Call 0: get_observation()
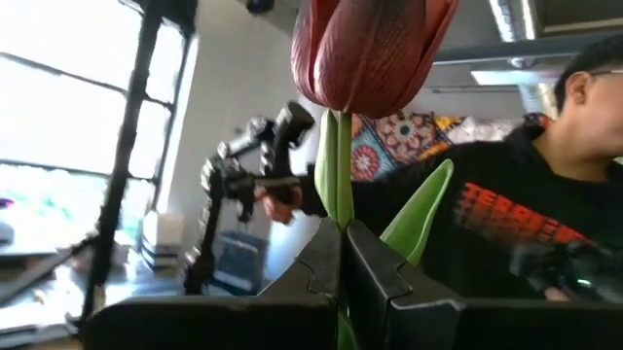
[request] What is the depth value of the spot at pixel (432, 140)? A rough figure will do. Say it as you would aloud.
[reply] One hundred sixty-three centimetres.
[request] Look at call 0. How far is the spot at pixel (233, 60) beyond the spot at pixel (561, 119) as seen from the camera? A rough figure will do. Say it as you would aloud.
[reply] Two hundred seventeen centimetres.
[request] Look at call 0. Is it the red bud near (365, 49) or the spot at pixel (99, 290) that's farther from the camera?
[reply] The spot at pixel (99, 290).
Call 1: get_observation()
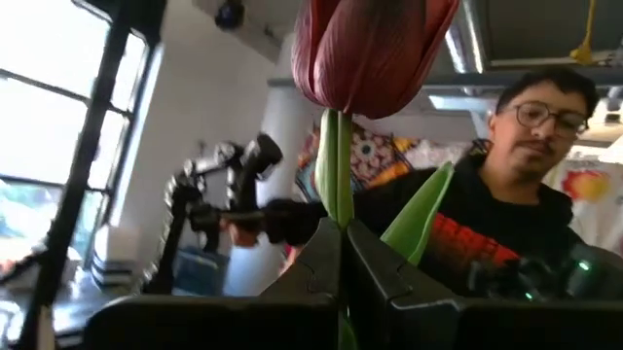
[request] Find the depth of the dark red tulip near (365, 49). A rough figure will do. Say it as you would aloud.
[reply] Ten centimetres.
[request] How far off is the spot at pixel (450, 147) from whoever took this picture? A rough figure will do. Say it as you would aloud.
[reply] One hundred fifty-seven centimetres.
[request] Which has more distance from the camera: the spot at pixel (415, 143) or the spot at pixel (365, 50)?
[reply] The spot at pixel (415, 143).
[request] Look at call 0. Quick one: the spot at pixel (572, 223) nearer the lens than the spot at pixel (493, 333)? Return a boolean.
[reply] False
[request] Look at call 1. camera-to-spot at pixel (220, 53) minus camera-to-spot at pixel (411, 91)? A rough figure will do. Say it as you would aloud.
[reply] Two hundred seventy-one centimetres.
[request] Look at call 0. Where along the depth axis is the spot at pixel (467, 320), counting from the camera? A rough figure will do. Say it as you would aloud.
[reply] Three centimetres.
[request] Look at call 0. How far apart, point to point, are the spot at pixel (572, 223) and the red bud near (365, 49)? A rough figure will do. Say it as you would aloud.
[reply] Sixty-three centimetres.
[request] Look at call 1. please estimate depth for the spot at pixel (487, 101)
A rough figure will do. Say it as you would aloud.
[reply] Two hundred eighty-one centimetres.
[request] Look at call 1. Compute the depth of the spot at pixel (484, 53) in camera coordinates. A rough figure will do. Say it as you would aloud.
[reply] Two hundred forty-six centimetres.
